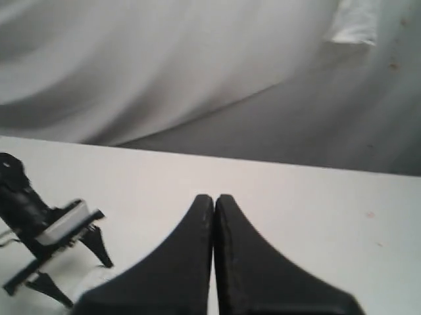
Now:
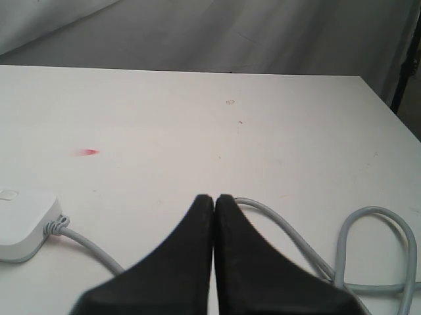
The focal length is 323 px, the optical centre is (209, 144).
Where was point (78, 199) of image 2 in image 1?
out of view
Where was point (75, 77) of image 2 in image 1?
[231, 171]
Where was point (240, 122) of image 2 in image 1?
[383, 247]
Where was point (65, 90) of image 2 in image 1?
[224, 188]
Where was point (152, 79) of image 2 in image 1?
[295, 178]
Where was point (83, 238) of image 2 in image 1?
out of view
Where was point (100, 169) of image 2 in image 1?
hidden
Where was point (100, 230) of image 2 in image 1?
out of view
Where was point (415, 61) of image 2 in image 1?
out of view
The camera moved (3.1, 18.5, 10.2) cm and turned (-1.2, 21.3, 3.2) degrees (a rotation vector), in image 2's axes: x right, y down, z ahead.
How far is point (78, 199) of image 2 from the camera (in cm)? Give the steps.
Match in image 1: out of view, so can't triangulate
Depth ~ 36.0 cm
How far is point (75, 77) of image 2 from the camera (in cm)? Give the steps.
Match in image 1: (231, 171)
Lens distortion: small
With the camera's turn undone = (231, 171) rotated by (1.2, -21.3, -3.2) degrees = (109, 167)
Parallax in y = 167 - 77 = 90 px
Pixels from centre = 167 - 144 = 23 px
Depth = (focal length * move down - pixels from centre * move ahead) / parallax = (323 * 18.5 - 23 * 10.2) / 90 = (5975.5 - 234.6) / 90 = 5740.9 / 90 = 63.8 cm
